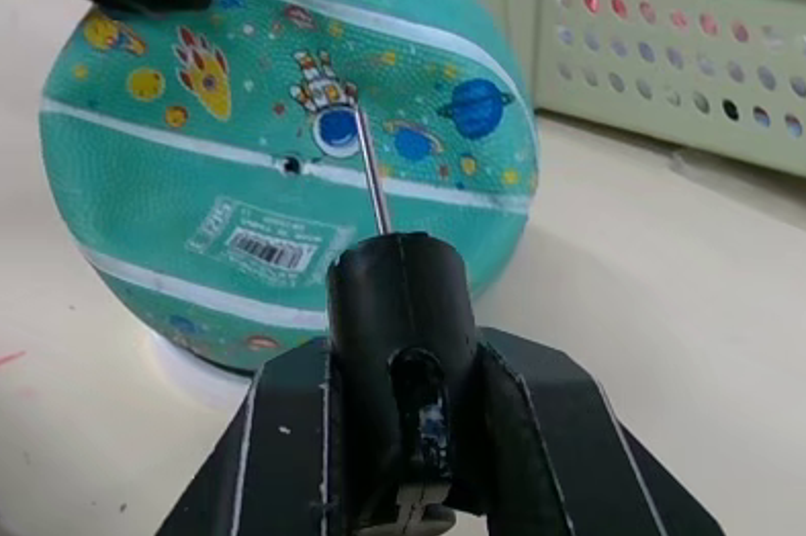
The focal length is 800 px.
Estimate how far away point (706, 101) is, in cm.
48.4
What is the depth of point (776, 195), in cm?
48.1
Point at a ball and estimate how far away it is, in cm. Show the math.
Pixel: (285, 152)
Edges: (56, 201), (506, 44)
Size in the image = √((506 - 56)² + (201 - 44)²) = 477 px
Real size ≈ 16.0 cm
Depth = focal length · real size / size in the image = 800 · 16.0 / 477 = 26.8 cm
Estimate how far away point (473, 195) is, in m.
0.26
